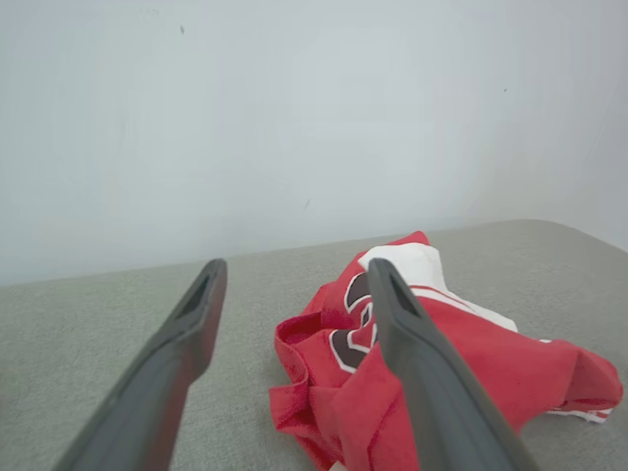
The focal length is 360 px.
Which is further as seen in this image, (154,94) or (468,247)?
(468,247)

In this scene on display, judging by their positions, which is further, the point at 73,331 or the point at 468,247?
the point at 468,247

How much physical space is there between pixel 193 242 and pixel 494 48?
602 millimetres

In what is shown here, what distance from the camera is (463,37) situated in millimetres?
592

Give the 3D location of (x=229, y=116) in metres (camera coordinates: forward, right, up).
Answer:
(0.486, -0.117, 0.164)

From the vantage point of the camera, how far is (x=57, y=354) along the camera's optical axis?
24.5cm

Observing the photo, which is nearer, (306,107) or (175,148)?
(175,148)

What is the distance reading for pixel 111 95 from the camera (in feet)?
1.363

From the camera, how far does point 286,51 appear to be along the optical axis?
48.5cm

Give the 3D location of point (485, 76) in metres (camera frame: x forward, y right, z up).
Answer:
(0.642, 0.301, 0.280)

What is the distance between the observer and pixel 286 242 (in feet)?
1.989

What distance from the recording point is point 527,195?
2.658ft

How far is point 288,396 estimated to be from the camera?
20.2 centimetres

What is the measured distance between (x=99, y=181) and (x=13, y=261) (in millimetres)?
156

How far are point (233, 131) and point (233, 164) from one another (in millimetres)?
47

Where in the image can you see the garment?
[483,369]

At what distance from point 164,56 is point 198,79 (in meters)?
0.048

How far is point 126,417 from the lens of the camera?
0.061 metres
